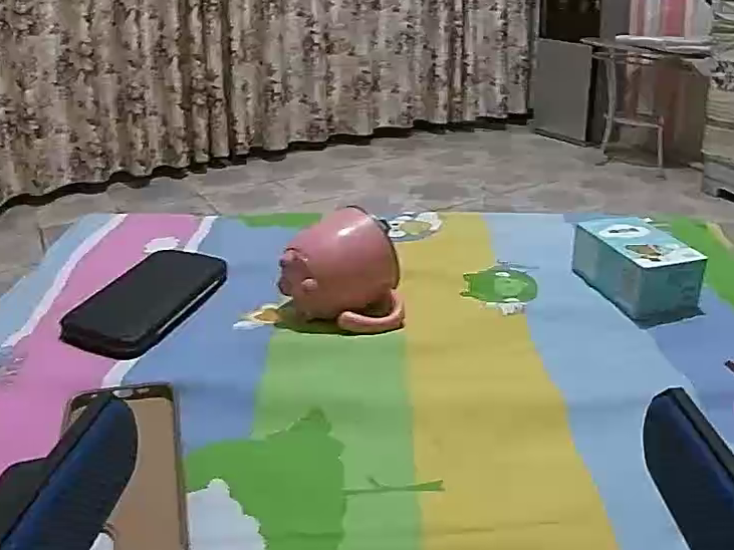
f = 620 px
breadth of the pink mug: 9.1 centimetres
black case position in the image: 144,301
striped cartoon blanket in frame: Yes
